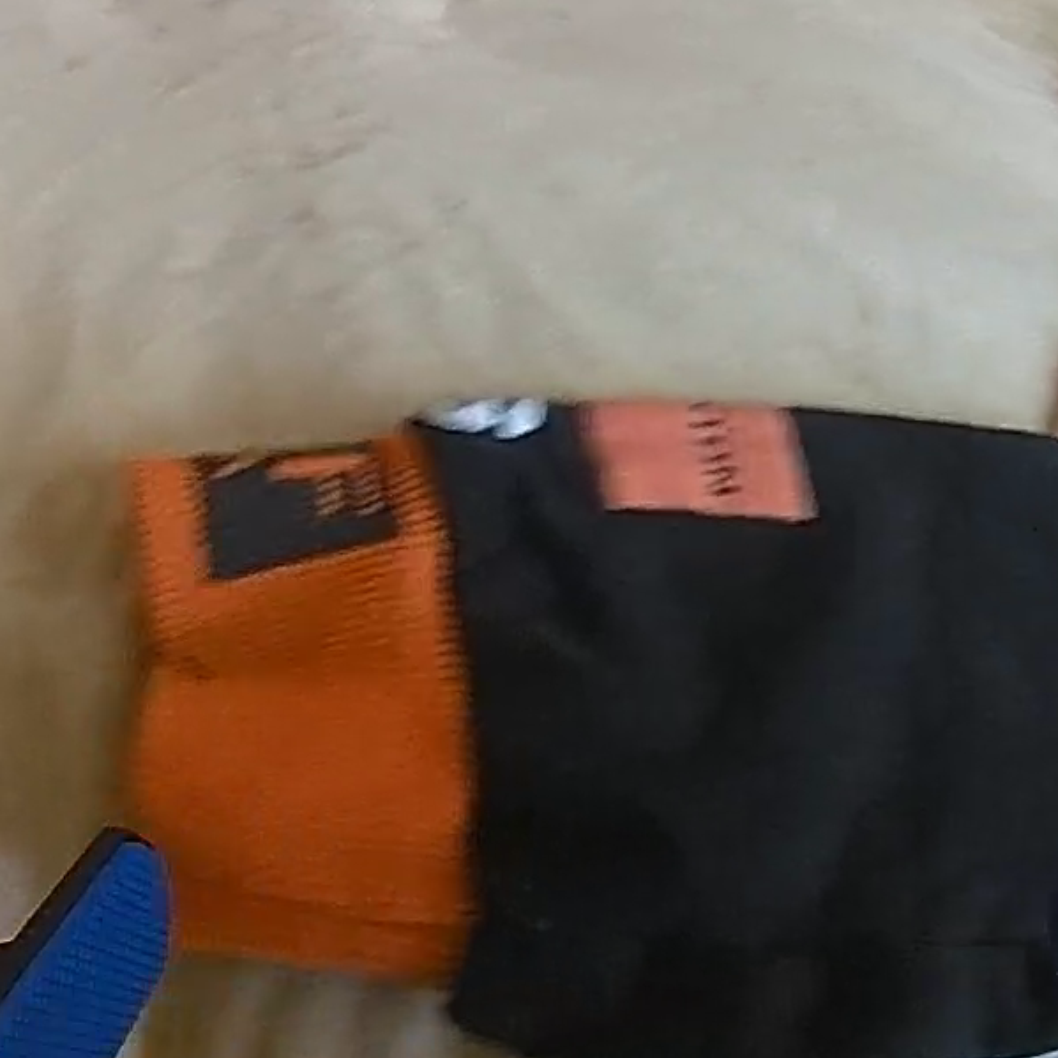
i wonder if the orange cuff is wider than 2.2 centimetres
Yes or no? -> yes
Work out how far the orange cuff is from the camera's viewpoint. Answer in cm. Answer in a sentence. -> I'd estimate 14.4 centimetres.
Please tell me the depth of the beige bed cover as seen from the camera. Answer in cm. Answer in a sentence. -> The camera is 22.3 centimetres from the beige bed cover.
